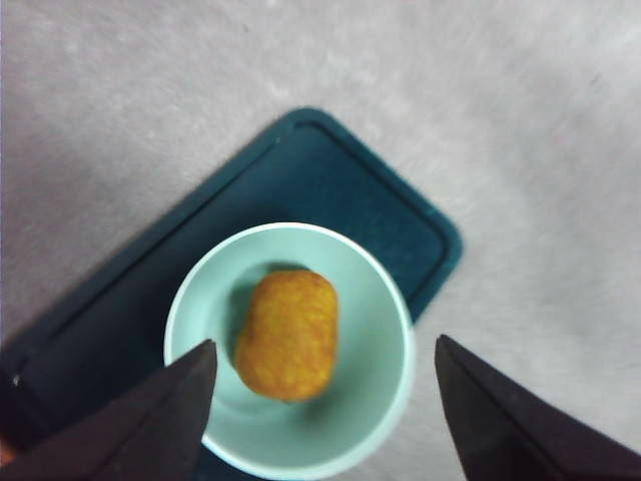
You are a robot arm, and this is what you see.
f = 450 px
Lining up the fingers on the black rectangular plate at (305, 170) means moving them 17mm left and 5mm up.
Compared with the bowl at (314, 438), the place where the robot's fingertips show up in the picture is higher.
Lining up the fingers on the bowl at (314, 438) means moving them 8mm left and 104mm down.
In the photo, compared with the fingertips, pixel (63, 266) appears higher.
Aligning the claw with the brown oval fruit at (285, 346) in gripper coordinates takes 23mm left and 63mm down.
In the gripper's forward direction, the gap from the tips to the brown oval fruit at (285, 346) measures 97mm.
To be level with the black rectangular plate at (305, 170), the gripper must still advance 216mm.
